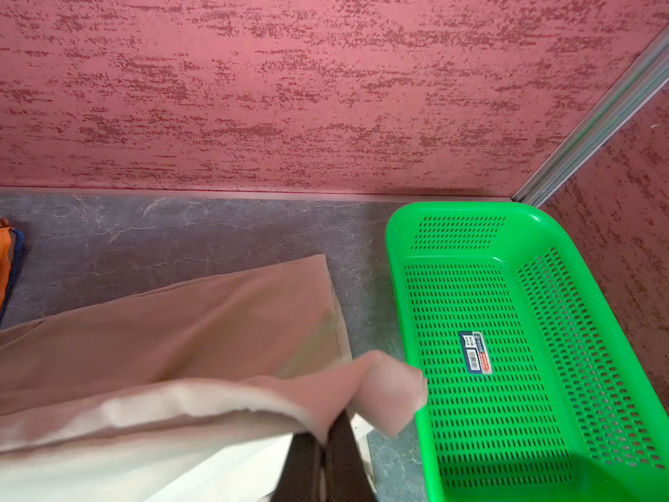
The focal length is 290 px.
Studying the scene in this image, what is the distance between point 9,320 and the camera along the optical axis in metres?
0.389

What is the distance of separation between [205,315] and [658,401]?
545 mm

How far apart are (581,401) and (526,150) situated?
14.40 inches

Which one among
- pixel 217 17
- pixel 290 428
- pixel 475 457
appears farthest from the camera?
pixel 475 457

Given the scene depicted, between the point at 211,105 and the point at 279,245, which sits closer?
the point at 211,105

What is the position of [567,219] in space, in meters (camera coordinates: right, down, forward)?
(0.415, -0.054, 0.543)

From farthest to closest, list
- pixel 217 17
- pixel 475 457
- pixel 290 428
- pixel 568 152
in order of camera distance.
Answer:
1. pixel 568 152
2. pixel 475 457
3. pixel 217 17
4. pixel 290 428

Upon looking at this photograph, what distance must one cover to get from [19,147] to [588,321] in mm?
882

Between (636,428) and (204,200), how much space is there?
0.652 m

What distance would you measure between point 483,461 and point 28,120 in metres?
0.772

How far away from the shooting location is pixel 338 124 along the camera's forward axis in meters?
0.442

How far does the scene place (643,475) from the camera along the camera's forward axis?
12.93 inches

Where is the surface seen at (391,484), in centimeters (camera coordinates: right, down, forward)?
(6.5, 25.8, 35.4)

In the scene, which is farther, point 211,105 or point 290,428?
point 211,105

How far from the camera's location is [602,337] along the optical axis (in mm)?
374

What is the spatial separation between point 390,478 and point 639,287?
423 mm

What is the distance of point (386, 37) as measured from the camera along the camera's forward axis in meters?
0.347

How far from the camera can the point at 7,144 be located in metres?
0.437

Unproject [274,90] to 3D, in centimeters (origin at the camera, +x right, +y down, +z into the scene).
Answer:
(-8.5, -20.8, 39.1)

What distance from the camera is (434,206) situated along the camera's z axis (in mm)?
435

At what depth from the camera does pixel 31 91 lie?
0.367 metres

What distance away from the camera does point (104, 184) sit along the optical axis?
52.1cm
